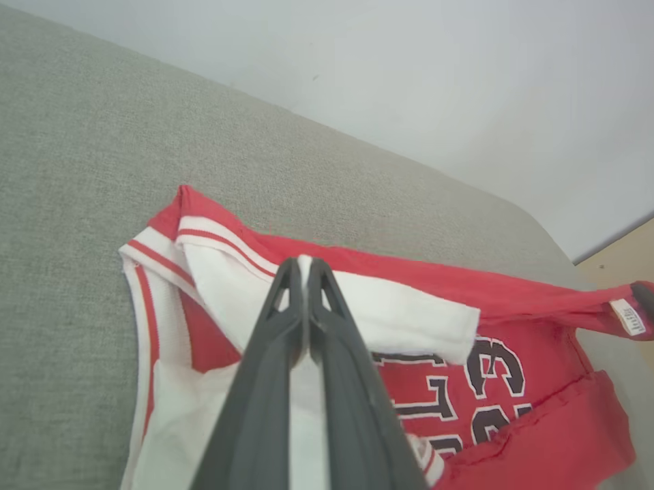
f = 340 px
the spot at pixel x=423, y=422 further from lens than the spot at pixel x=357, y=245
(yes/no)
No.
Can you estimate how far the spot at pixel x=357, y=245 is from the spot at pixel x=569, y=424? Roughly is fine.
Roughly 22 cm.
Checking: how far is the spot at pixel x=271, y=123 from my camera right now? Roughly is fine.
Roughly 32 cm.
From this vantage point, how far off is the spot at pixel x=569, y=424? Roughly is fine.
Roughly 27 cm.
Which is the more distant of the spot at pixel x=147, y=241 and the spot at pixel x=402, y=146?
The spot at pixel x=402, y=146.
What's the distance from my viewpoint to the spot at pixel x=154, y=198? Roughly is fine.
Roughly 18 cm.
Compute the norm of the vector from the spot at pixel x=147, y=241 to the spot at pixel x=402, y=146. Roughly is fine.
Roughly 62 cm.
What's the distance between the spot at pixel x=423, y=422 and the spot at pixel x=154, y=198? Roughly is fine.
Roughly 20 cm.
